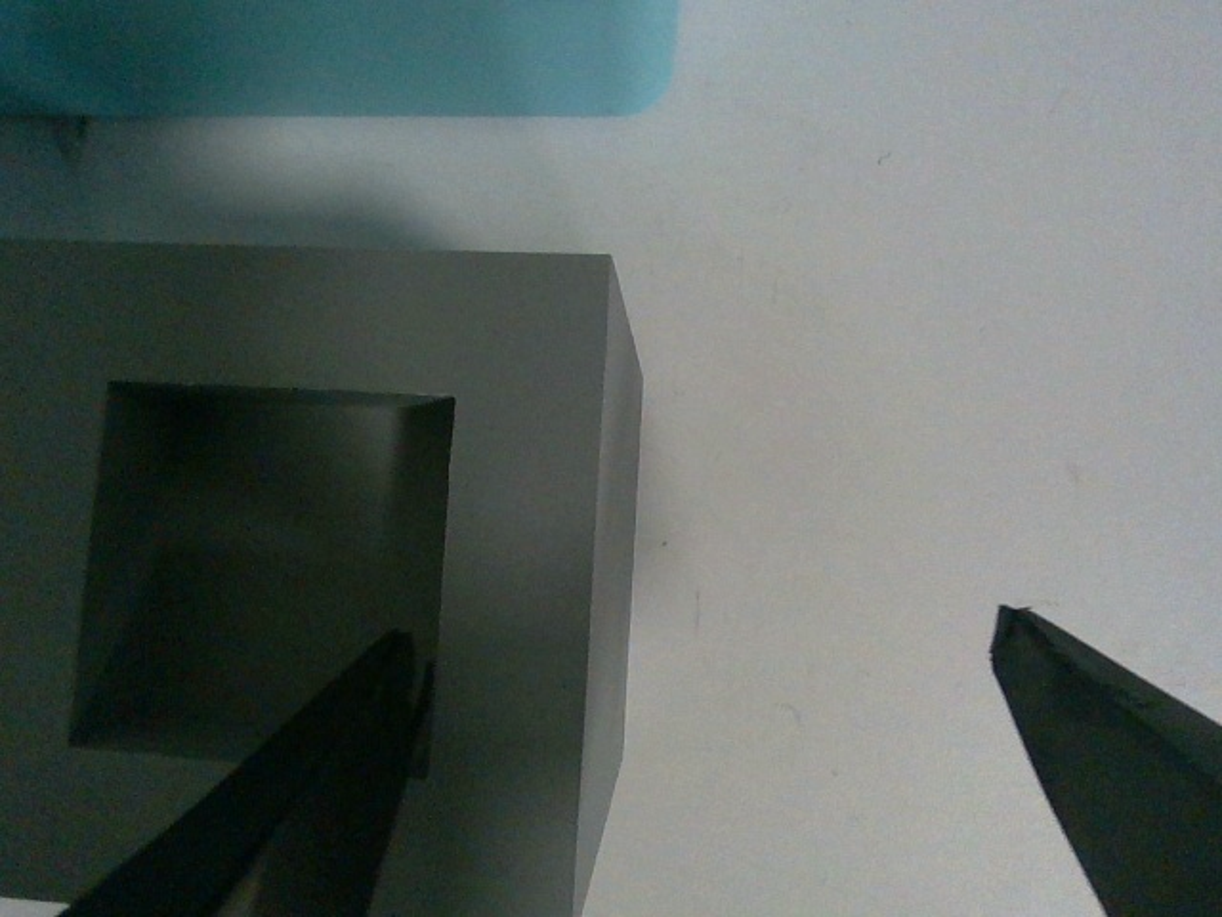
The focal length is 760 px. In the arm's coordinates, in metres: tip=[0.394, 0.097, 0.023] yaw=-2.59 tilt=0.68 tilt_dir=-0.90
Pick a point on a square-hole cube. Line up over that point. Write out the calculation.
Square-hole cube: at (533, 476)
Going straight down, the gripper lands at: (676, 613)
Offset right in the picture: about -0.018 m
Offset up in the picture: about 0.022 m
Picture right, in the arm's axes = (cos(yaw), sin(yaw)) = (cos(-2.59), sin(-2.59)) = (-0.852, -0.524)
Picture up, in the arm's axes = (-sin(yaw), cos(yaw)) = (0.524, -0.852)
Move = offset right * picture right + offset up * picture up = -0.018 * (-0.852, -0.524) + 0.022 * (0.524, -0.852) = (0.027, -0.009) m
New position = tip + move = (0.394, 0.097) + (0.027, -0.009) = (0.421, 0.088) m
Distance to move = sqrt(0.027^2 + (-0.009)^2) = 0.028 m
Lined up to begin with (within 0.02 m)? 0.028 >= 0.02, so no
